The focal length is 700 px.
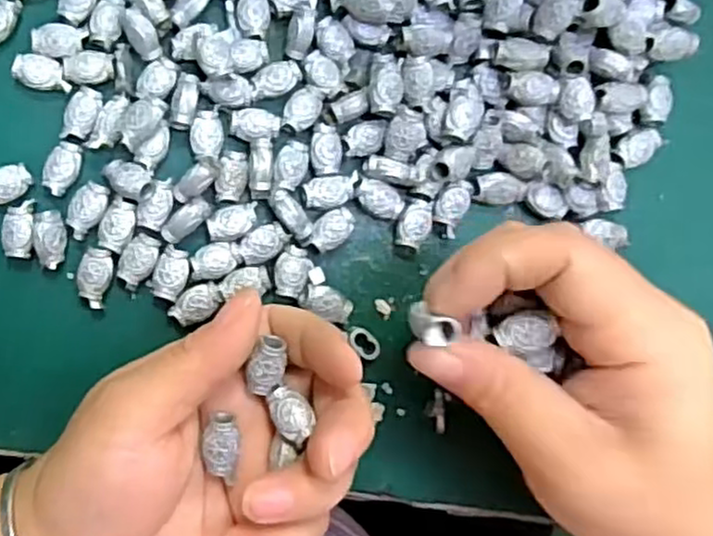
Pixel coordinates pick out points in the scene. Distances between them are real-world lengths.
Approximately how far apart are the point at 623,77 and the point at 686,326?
0.370 feet

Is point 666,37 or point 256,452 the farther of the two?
point 666,37

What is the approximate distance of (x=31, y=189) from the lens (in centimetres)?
24.0

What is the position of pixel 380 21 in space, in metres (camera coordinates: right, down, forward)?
(0.008, -0.094, 0.264)

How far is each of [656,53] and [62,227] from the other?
0.237 metres

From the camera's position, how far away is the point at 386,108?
0.860 ft

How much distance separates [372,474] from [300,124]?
0.445 feet

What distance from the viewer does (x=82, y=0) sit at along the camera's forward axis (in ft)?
0.781

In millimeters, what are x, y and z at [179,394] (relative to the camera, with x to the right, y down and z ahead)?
(-55, 38, 209)

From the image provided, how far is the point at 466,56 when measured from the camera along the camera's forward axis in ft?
0.916

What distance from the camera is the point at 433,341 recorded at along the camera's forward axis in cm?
21.1

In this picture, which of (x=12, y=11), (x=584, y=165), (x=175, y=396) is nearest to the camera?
(x=175, y=396)

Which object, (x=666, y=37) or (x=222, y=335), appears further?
(x=666, y=37)

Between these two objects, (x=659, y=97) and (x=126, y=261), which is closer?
(x=126, y=261)

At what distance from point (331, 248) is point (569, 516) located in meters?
0.112

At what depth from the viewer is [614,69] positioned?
11.08 inches

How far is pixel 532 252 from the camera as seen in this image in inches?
8.18

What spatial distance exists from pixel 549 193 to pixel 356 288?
82mm

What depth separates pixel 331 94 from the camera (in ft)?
0.872

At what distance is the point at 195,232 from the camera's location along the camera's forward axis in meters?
0.255

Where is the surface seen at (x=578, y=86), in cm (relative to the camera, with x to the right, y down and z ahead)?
(8.0, -7.0, 28.0)

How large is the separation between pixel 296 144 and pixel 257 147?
0.052ft

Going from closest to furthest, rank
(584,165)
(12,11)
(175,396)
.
(175,396) → (12,11) → (584,165)
